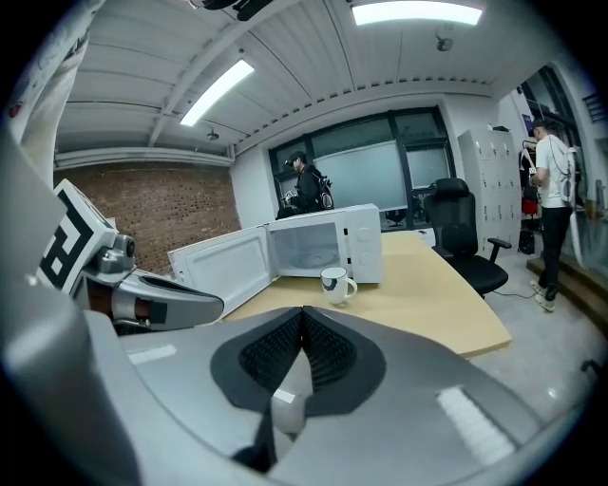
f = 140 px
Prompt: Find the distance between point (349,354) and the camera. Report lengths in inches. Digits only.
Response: 2.3

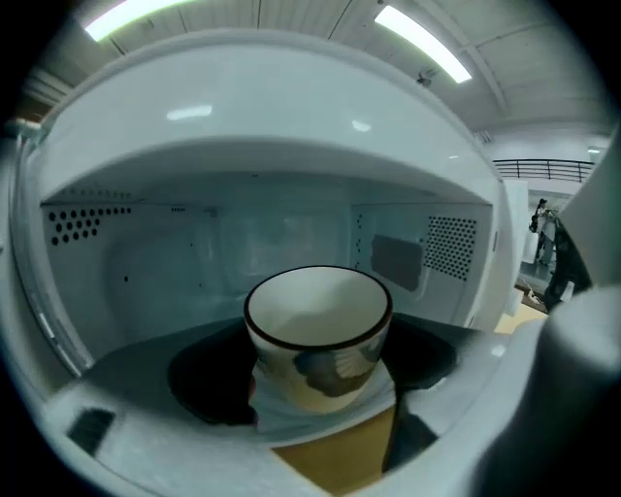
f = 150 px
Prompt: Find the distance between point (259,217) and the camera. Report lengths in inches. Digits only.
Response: 10.6

